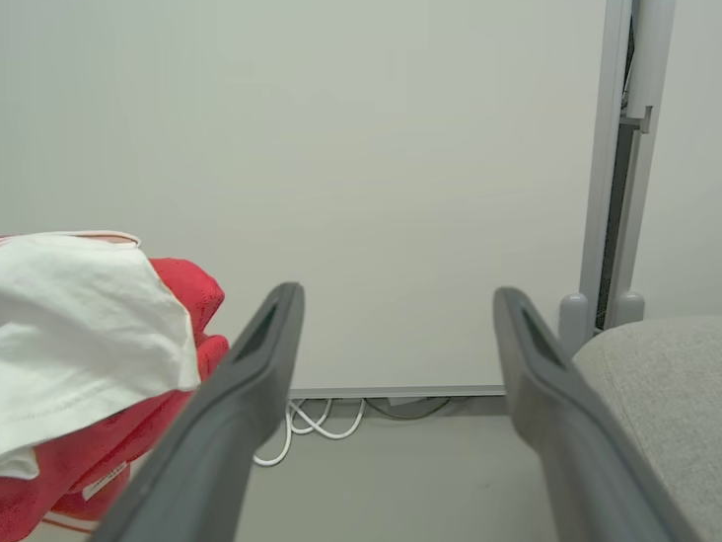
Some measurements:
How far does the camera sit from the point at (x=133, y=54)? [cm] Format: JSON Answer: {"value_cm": 63.6}
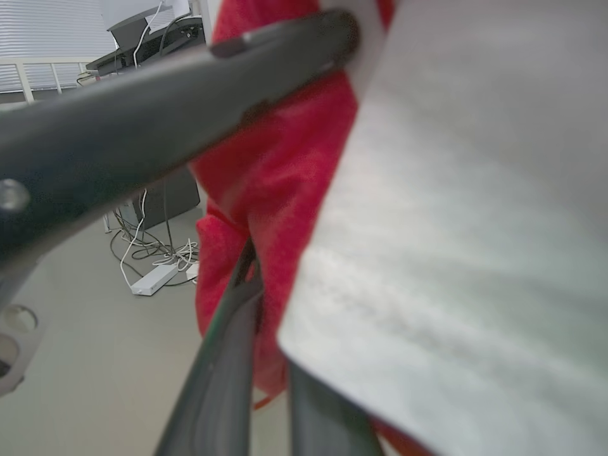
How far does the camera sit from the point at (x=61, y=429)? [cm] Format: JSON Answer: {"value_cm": 65.0}
